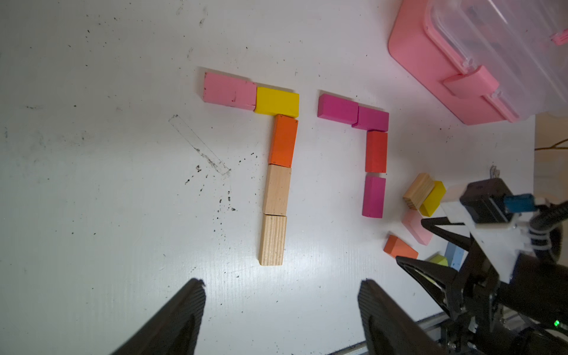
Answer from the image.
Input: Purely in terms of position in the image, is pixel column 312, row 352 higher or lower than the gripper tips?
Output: lower
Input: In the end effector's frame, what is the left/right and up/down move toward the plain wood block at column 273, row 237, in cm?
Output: left: 1.2 centimeters; down: 9.1 centimeters
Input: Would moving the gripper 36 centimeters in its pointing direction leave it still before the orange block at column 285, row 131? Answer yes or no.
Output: no
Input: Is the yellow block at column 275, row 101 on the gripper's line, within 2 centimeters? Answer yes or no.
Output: no
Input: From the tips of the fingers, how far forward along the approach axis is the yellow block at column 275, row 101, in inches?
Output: 7.9 inches
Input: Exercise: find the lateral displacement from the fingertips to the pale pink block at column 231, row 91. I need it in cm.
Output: left: 6.0 centimeters
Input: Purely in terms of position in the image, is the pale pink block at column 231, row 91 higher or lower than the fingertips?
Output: higher
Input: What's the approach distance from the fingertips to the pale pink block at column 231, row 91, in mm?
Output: 186 millimeters
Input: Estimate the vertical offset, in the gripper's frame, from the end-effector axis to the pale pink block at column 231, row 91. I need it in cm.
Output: up: 6.6 centimeters
